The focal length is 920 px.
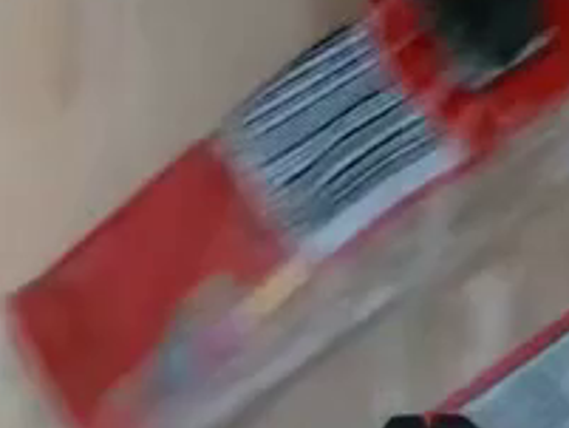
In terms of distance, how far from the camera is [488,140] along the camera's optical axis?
0.479 feet

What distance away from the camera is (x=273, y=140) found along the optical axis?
15.9 cm

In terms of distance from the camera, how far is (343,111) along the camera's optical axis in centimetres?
15.7

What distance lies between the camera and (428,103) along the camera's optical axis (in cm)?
15.2

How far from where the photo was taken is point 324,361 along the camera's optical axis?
0.462 ft

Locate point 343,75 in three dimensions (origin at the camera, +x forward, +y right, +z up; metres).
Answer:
(0.160, 0.011, 0.024)

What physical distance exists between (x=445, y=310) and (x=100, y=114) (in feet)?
0.25

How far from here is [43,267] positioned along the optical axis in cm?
16.4

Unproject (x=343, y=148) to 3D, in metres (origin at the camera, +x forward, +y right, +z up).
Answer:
(0.154, 0.010, 0.011)

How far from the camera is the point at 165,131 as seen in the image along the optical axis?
16.8 centimetres

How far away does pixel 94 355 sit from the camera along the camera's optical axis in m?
0.15

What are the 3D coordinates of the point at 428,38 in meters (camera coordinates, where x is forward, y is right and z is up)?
(0.155, 0.024, 0.029)

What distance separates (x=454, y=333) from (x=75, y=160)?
0.255 ft

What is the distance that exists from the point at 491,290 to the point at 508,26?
0.141ft

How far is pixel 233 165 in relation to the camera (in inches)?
6.29

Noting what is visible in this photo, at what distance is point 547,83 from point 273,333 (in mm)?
59
